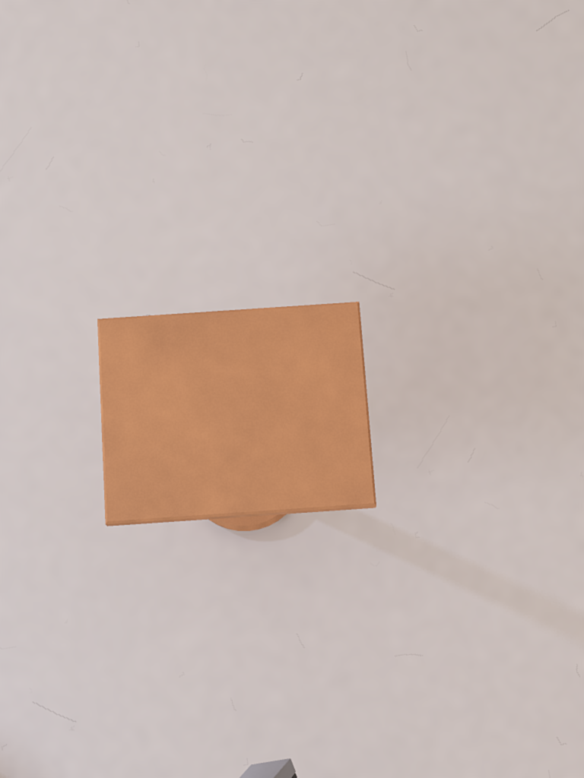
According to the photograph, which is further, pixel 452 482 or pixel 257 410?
pixel 452 482

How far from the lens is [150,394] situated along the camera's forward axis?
0.62 metres

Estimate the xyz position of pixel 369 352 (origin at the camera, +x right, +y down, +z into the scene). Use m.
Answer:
(0.042, -0.020, 0.773)

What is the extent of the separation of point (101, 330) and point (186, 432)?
0.192 ft

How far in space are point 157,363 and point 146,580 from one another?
6.57 inches

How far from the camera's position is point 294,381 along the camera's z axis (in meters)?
0.62

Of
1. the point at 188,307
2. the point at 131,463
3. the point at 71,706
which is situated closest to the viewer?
the point at 131,463

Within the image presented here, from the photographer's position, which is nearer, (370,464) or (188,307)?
(370,464)

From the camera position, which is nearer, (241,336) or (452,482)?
(241,336)

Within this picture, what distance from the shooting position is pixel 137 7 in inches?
32.30

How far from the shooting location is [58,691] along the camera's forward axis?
2.397 feet

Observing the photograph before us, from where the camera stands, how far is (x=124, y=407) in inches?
24.19

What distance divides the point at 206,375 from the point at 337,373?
5.6 centimetres

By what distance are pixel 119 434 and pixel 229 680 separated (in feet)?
0.59

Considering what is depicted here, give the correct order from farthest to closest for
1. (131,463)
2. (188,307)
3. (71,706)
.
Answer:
(188,307) > (71,706) > (131,463)

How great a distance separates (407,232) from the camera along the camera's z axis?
0.79 m

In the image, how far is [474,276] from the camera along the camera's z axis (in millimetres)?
783

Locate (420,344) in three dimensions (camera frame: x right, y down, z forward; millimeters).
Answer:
(69, -24, 774)

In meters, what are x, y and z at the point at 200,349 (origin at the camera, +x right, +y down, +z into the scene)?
(-0.039, -0.017, 0.621)

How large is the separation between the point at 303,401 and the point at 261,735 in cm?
20.3

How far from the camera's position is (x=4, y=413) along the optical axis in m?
0.77

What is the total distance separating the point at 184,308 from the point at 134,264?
37 mm

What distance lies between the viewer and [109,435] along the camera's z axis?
2.007ft
